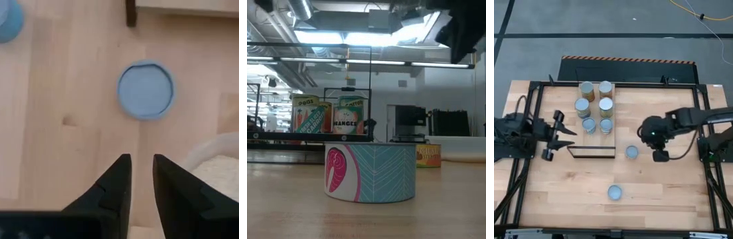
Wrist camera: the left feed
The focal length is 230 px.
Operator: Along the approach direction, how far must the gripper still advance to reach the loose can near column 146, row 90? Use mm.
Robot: 145 mm
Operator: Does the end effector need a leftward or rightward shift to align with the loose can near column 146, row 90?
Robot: Right
